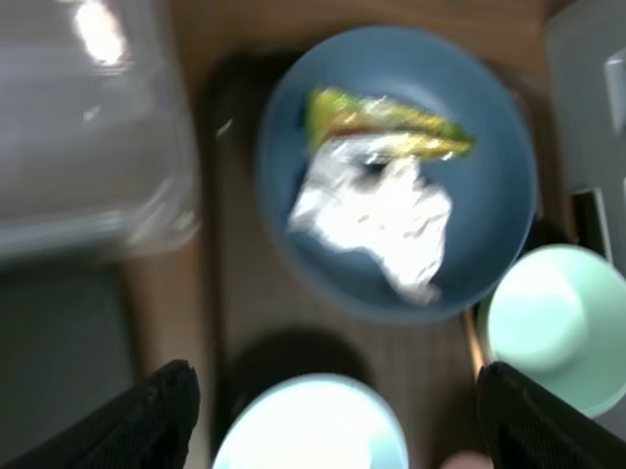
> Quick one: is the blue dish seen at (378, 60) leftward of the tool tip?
no
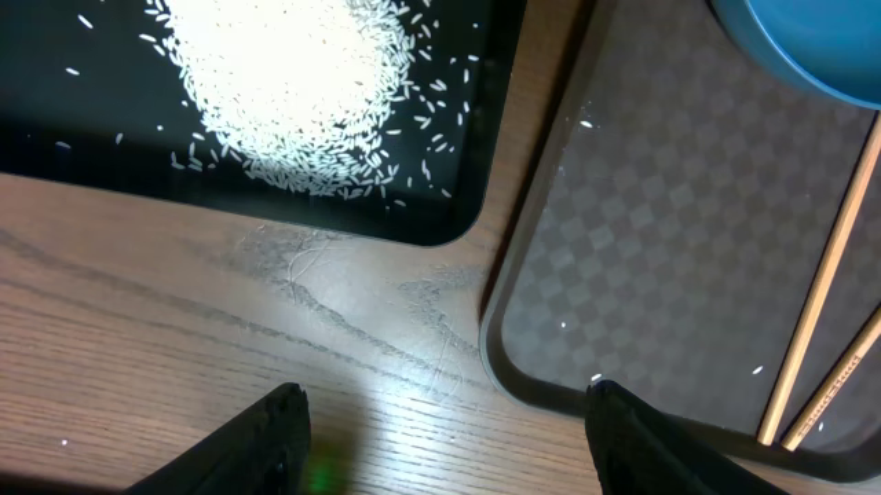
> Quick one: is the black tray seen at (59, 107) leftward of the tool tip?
yes
